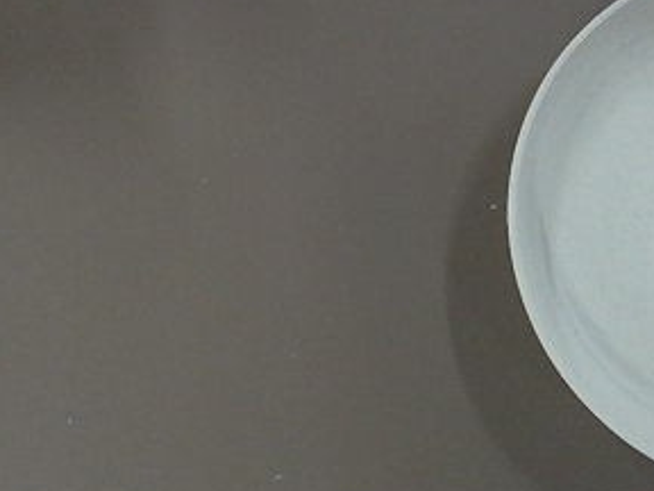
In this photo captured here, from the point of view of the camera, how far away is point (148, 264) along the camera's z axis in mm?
403

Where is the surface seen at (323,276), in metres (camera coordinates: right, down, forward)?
(-0.001, 0.012, 0.405)

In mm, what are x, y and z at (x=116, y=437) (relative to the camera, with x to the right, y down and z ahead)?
(-79, 73, 398)

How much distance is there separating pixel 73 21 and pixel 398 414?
0.197 meters

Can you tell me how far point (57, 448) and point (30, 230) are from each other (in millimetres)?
83

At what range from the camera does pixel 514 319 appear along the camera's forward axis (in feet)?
1.333

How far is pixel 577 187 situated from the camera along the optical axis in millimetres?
407

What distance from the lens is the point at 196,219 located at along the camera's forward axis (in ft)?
1.329

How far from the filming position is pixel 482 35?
414 mm

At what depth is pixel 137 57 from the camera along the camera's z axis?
409mm

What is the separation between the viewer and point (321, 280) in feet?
1.329

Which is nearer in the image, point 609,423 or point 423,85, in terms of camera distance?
point 609,423

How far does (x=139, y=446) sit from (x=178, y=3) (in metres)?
0.172

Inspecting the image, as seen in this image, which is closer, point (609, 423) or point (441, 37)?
point (609, 423)

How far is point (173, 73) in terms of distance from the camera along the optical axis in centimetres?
40.9

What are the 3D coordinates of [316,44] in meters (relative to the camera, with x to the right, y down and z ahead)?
(-0.004, -0.079, 0.412)

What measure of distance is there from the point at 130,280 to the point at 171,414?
5.3 centimetres

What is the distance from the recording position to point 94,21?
1.343 feet

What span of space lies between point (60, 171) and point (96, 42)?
5.3cm

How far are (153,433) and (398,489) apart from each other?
9.5 cm
